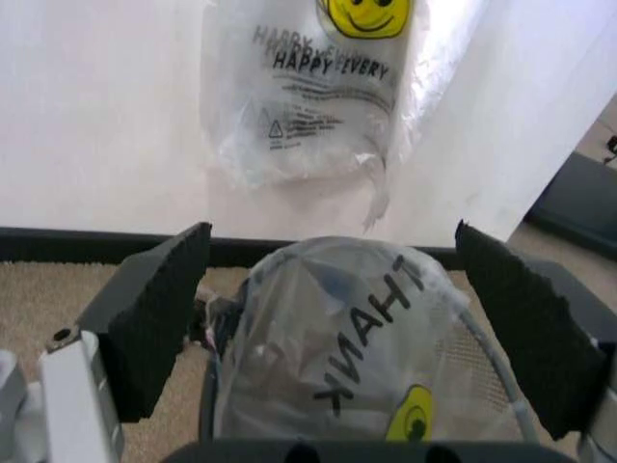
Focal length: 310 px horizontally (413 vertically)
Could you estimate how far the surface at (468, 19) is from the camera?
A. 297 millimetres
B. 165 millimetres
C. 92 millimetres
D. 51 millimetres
A

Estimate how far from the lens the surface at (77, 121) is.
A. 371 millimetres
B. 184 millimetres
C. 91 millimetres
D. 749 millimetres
A

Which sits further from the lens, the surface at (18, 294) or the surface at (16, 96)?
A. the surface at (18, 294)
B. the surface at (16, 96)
A

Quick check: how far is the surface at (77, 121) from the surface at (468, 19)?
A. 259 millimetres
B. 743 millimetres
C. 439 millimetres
C

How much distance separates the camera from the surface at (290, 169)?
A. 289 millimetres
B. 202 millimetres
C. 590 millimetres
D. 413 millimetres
D

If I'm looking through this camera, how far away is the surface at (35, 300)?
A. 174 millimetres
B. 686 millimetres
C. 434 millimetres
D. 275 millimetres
C

